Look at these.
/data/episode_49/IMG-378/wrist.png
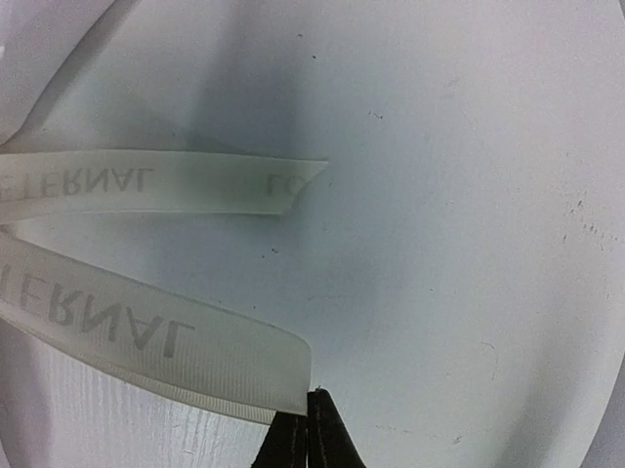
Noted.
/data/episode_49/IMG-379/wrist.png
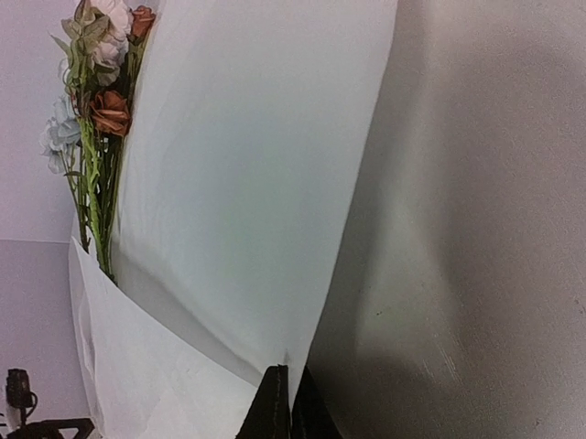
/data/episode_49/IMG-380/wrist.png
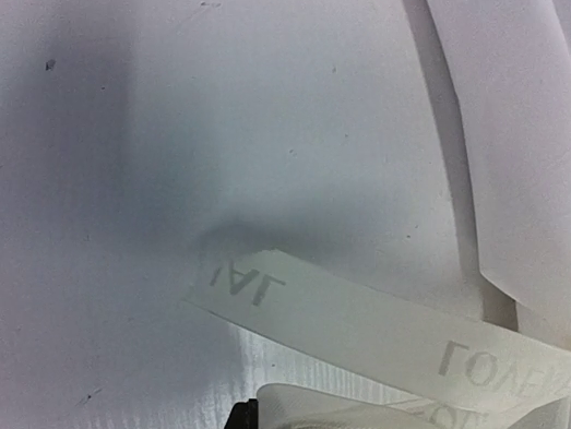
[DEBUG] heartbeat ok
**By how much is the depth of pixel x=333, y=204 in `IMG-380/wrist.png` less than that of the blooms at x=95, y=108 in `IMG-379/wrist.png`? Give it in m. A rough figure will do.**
0.08m

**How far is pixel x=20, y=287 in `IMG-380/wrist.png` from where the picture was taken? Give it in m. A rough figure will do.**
0.10m

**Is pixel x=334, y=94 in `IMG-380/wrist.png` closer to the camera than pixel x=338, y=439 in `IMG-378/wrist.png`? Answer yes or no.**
No

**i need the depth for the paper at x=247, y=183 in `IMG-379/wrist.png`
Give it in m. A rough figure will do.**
0.12m

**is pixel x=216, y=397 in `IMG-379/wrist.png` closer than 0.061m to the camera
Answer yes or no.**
No

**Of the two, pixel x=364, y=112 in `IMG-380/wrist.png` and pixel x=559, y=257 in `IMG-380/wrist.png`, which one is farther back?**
Pixel x=364, y=112 in `IMG-380/wrist.png`

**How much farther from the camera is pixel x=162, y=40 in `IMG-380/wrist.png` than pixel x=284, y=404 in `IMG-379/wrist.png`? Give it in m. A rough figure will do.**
0.05m

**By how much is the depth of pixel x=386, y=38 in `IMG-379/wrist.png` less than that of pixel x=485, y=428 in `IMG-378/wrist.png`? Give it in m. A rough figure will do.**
0.09m

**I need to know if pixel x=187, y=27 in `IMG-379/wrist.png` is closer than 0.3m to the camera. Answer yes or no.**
Yes

